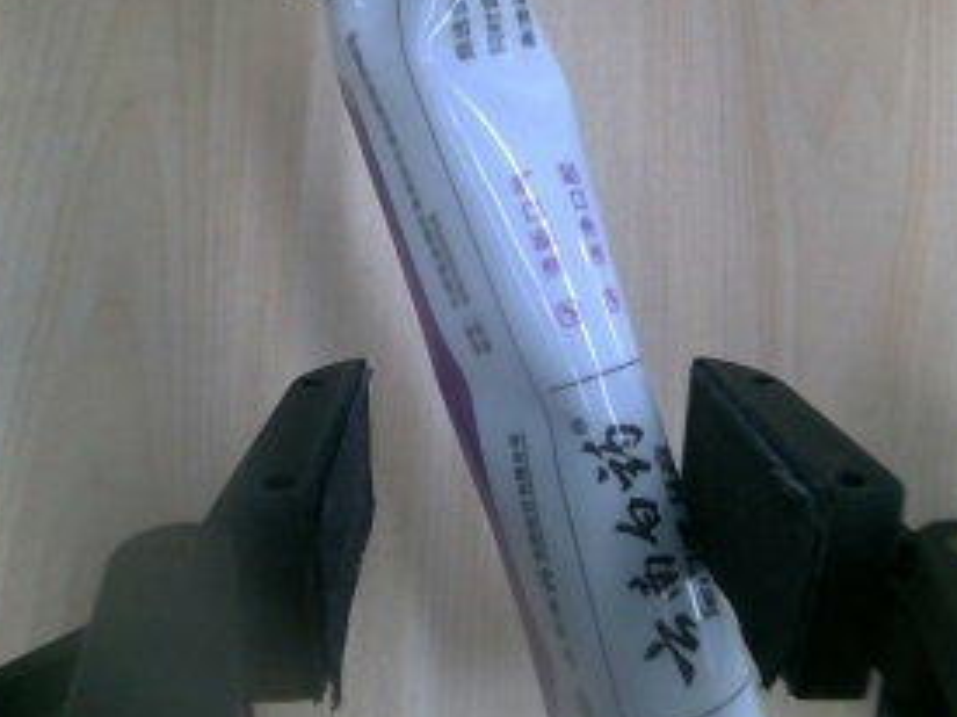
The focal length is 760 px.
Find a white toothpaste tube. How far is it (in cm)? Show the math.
Pixel: (450, 71)
Edges: (449, 405), (634, 344)
Size in the image = √((634 − 449)² + (405 − 344)²) = 195 px
True size ≈ 2.6 cm
Depth = focal length × true size / size in the image = 760 × 2.6 / 195 = 10.1 cm
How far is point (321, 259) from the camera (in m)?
0.17
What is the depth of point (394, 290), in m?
0.17
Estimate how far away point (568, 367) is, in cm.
9.6
